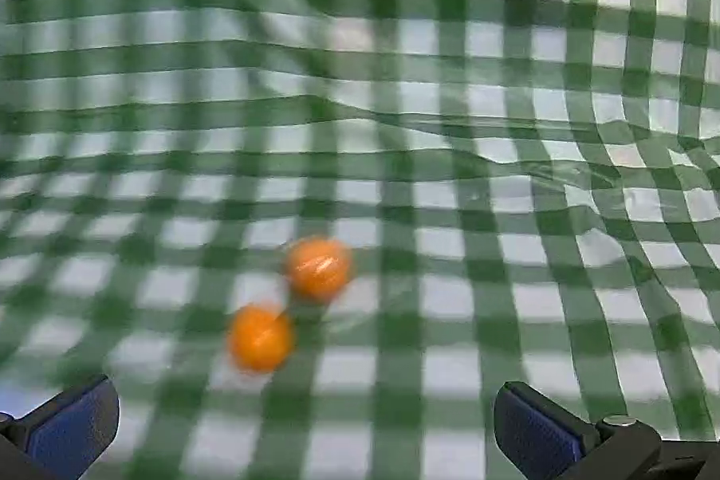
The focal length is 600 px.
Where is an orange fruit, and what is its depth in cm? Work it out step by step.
Position in the image: (261, 340)
Opposite edges: (254, 370), (267, 306)
Apparent size = sqrt((267 - 254)^2 + (370 - 306)^2) = 65 px
Physical size ≈ 3.7 cm
Depth = focal length * physical size / apparent size = 600 * 3.7 / 65 = 34.2 cm
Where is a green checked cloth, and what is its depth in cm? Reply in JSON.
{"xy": [571, 20], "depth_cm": 47.6}
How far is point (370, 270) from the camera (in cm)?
38.9
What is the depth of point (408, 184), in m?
0.468
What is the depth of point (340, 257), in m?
0.367
